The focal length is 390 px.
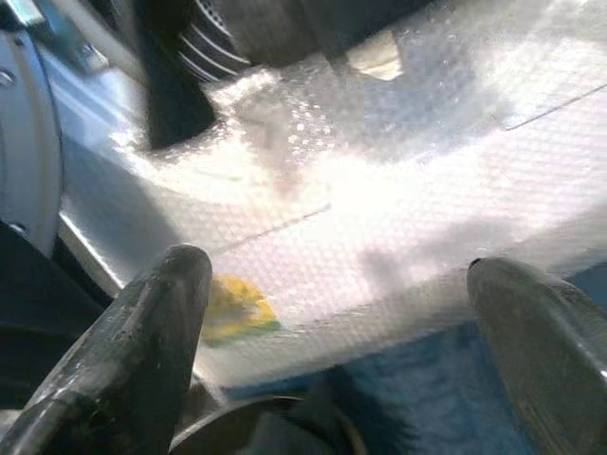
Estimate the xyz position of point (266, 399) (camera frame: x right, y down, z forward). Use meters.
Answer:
(-0.041, 0.178, 0.399)

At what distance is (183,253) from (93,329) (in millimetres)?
27

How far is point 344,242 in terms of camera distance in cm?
31.6

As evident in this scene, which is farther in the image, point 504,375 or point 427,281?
point 427,281

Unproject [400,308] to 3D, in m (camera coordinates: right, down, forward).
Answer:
(0.087, 0.074, 0.356)

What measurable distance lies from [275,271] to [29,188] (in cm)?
19.2

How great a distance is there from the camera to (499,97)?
280 millimetres

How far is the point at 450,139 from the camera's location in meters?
0.289

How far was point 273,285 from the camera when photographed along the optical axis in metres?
0.335

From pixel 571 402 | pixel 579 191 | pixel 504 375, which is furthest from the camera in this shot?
pixel 579 191

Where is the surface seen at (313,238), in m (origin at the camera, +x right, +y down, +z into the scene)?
(0.005, 0.008, 0.313)

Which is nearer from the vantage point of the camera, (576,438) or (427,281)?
(576,438)

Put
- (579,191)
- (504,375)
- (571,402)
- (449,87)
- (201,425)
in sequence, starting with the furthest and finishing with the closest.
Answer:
(201,425) → (579,191) → (449,87) → (504,375) → (571,402)

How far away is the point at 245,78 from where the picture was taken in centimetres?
27.8

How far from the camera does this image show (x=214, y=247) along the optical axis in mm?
316

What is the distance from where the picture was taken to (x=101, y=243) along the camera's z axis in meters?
0.312

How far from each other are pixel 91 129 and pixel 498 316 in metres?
0.296

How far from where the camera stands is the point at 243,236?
311 mm

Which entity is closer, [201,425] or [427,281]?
[427,281]

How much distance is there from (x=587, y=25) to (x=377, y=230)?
20.1 cm

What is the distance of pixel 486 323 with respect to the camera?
9.3 cm

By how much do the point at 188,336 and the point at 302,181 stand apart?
0.221 meters

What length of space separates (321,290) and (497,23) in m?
0.242
